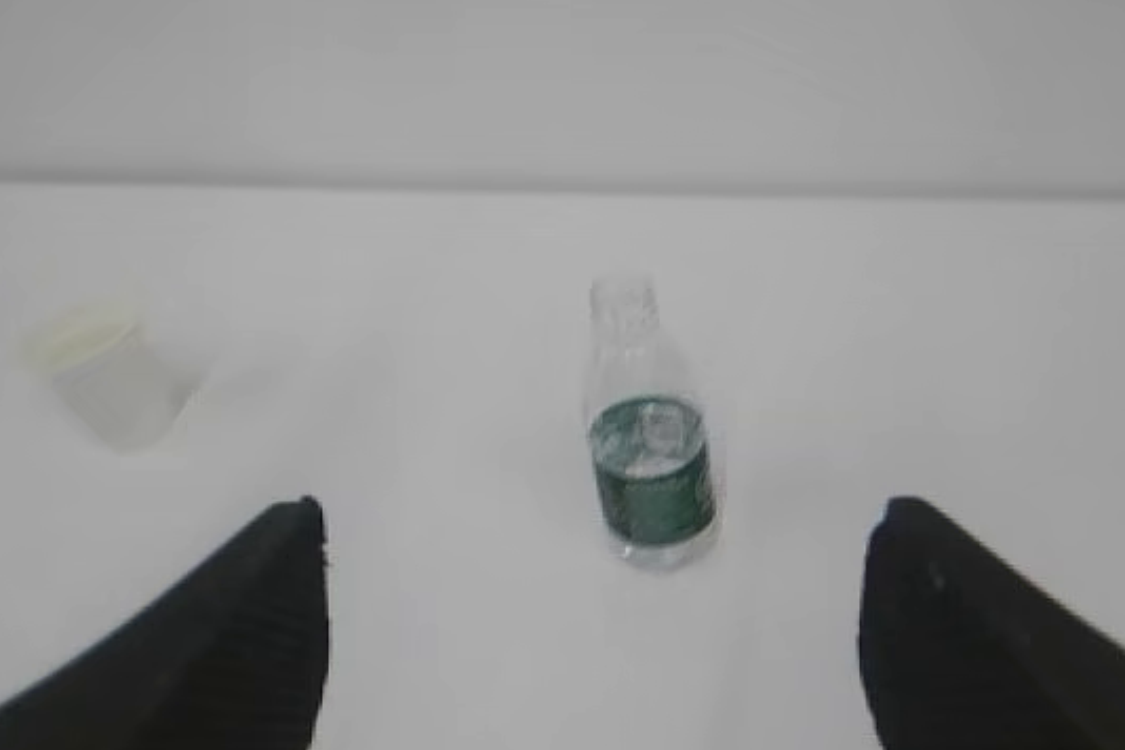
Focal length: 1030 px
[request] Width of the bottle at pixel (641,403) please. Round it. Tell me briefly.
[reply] From the image, the width of the bottle at pixel (641,403) is estimated at 2 inches.
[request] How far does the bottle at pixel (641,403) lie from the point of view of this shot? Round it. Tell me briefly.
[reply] From the lens, the bottle at pixel (641,403) is about 19 inches away.
